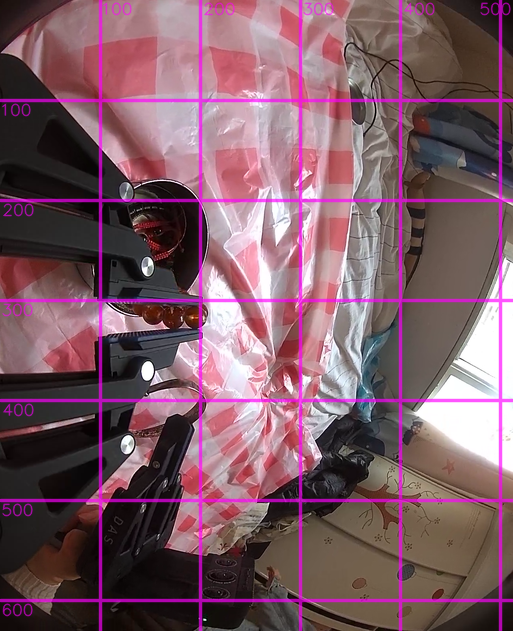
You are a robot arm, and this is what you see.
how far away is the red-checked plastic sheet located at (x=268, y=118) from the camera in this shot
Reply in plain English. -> 19.7 cm.
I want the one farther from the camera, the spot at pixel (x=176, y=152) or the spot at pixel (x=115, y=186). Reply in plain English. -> My answer is the spot at pixel (x=176, y=152).
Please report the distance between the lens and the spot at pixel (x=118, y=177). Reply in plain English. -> I'd say 6.2 cm.
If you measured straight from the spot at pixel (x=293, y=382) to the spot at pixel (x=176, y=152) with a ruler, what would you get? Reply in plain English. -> I'd say 51.8 cm.
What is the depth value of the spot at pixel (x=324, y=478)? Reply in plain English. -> It's 78.7 cm away.
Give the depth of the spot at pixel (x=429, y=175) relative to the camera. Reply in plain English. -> Roughly 53.9 cm from the viewpoint.
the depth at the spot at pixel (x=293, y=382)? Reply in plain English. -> Somewhere near 55.7 cm.
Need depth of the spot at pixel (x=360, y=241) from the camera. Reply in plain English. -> 51.5 cm, roughly.
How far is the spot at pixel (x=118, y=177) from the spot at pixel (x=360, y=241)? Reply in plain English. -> Estimated: 55.2 cm.
